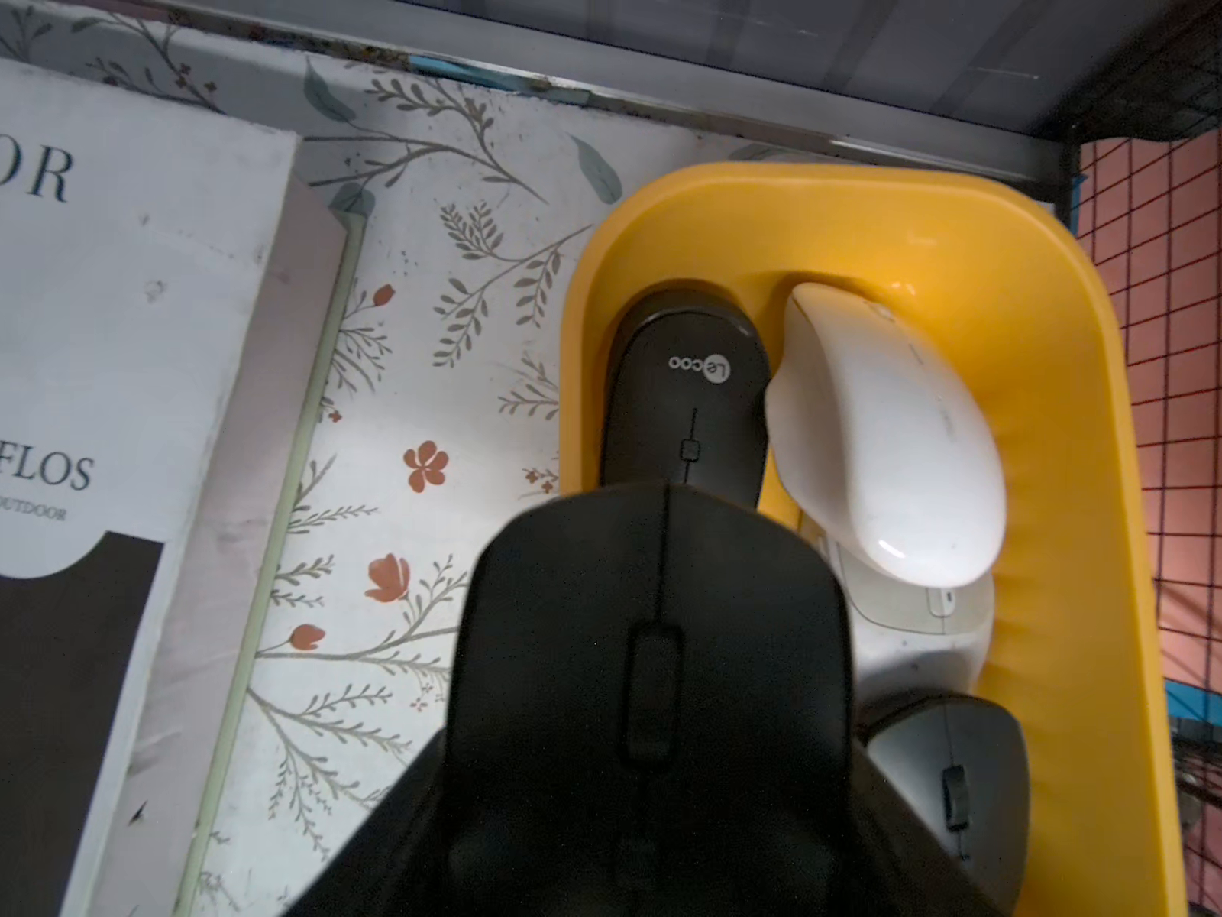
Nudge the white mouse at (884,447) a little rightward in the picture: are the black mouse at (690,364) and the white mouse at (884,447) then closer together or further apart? further apart
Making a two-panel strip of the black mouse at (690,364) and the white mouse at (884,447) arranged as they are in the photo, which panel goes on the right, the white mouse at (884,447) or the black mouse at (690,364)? the white mouse
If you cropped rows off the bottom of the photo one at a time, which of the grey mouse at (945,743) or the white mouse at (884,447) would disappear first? the grey mouse
